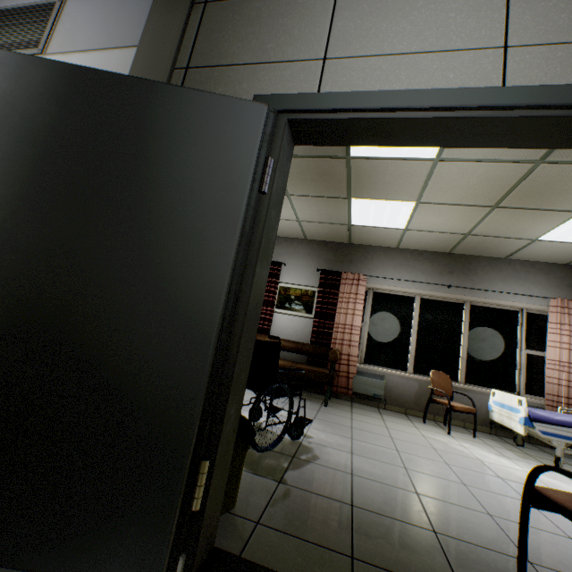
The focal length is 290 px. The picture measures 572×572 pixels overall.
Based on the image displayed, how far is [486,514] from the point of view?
2107mm

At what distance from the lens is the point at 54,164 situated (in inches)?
49.5

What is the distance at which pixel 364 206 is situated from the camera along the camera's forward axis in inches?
183

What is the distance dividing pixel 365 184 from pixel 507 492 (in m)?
3.71

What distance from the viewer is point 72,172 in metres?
1.26

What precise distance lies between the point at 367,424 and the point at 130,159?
13.9ft

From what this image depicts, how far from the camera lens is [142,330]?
3.81ft

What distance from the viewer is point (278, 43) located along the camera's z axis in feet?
5.16

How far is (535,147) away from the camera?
134cm

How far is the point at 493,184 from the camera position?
3.54 metres

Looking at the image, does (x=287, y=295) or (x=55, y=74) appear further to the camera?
(x=287, y=295)

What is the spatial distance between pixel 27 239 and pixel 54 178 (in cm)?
29

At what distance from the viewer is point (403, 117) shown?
1.31 m

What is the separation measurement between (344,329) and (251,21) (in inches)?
199

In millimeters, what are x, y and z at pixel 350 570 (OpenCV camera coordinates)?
(300, 1319, 1325)

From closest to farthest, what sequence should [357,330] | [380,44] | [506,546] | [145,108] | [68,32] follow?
1. [145,108]
2. [380,44]
3. [506,546]
4. [68,32]
5. [357,330]

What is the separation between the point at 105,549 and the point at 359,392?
5.14 metres

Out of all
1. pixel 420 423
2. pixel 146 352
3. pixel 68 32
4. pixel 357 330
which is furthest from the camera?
pixel 357 330

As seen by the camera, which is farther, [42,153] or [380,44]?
[380,44]

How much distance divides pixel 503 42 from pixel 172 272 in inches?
70.4

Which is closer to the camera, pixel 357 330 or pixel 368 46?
pixel 368 46

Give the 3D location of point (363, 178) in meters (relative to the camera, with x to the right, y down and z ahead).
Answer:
(1.06, -1.47, 3.91)

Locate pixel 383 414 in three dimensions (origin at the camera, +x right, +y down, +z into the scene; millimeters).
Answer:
(1728, 2265, 5051)
